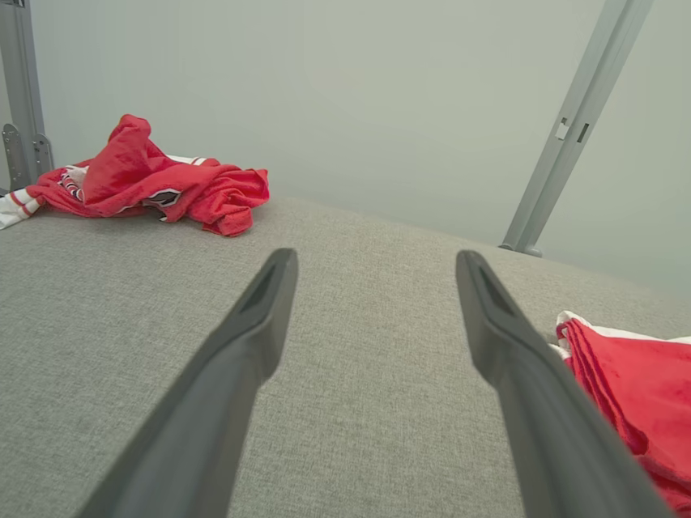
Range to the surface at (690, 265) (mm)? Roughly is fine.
760 mm
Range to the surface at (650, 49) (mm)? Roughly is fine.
591 mm
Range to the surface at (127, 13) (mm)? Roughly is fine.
666 mm
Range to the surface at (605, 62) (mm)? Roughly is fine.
611 mm
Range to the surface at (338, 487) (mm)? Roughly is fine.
204 mm
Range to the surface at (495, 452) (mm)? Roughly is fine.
231 mm
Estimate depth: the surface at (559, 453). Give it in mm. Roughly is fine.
60 mm
